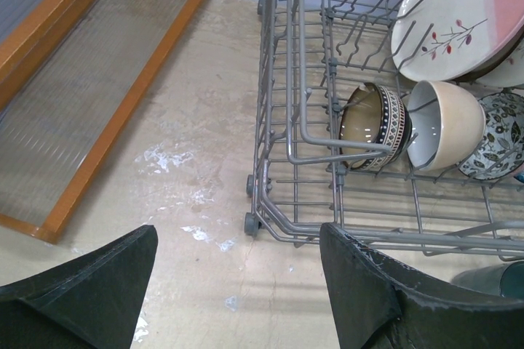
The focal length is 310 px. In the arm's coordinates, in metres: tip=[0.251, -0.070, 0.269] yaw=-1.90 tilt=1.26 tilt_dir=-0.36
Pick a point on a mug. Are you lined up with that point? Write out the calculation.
Mug: pixel (523, 281)
Spot straight below the gripper: (221, 285)
Error right in the image ≈ 0.353 m
Error up in the image ≈ 0.004 m
Image right, in the arm's axes = (cos(yaw), sin(yaw)) = (cos(-1.90), sin(-1.90)) = (-0.323, -0.946)
Image up, in the arm's axes = (-sin(yaw), cos(yaw)) = (0.946, -0.323)
Move = error right × image right + error up × image up = 0.353 × (-0.323, -0.946) + 0.004 × (0.946, -0.323) = (-0.110, -0.335) m
Target = tip + move = (0.251, -0.070) + (-0.110, -0.335) = (0.141, -0.405) m
Distance to move = √((-0.110)² + (-0.335)²) = 0.353 m
Lined up (within 0.02 m)? 0.353 ≥ 0.02, so no
